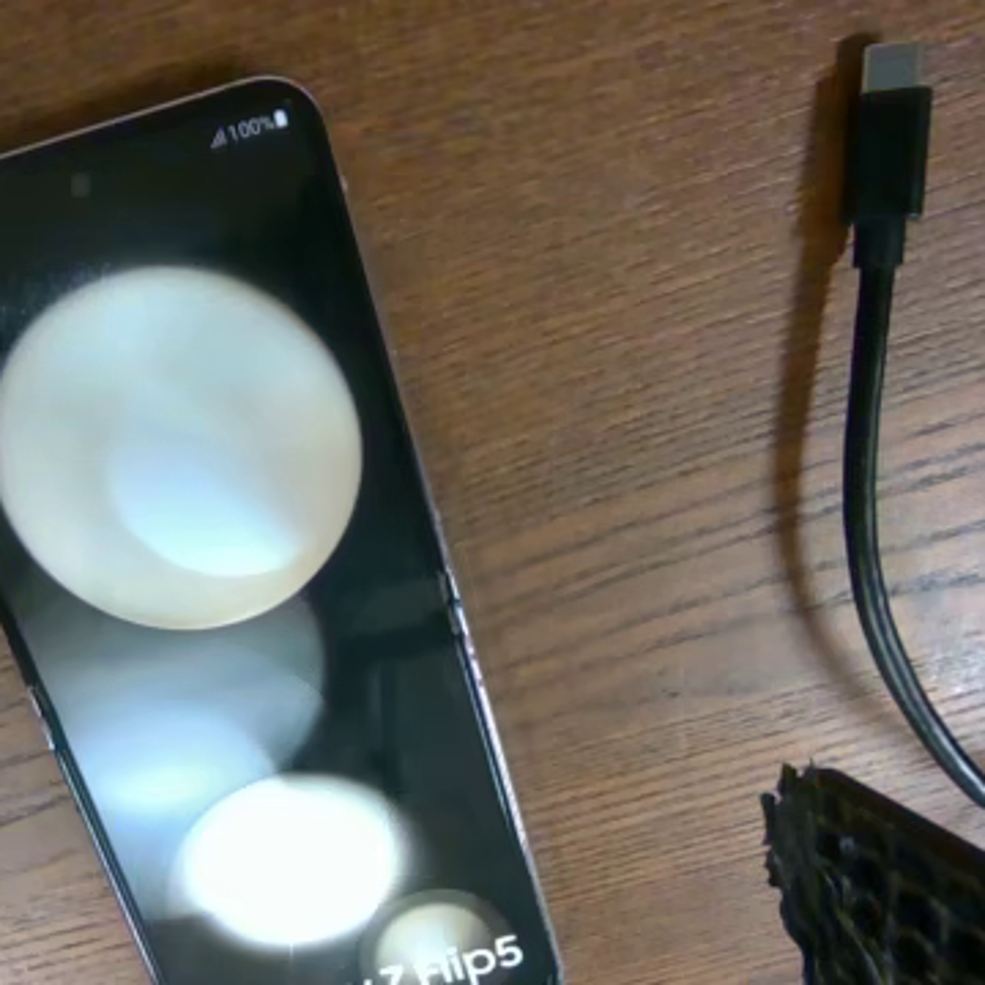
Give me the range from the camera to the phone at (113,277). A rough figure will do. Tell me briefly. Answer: 0.13 m.
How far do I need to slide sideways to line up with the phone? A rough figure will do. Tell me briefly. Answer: 0.04 m left, roughly.
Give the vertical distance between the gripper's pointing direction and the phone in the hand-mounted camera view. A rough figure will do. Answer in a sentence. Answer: You need 0.04 m up.
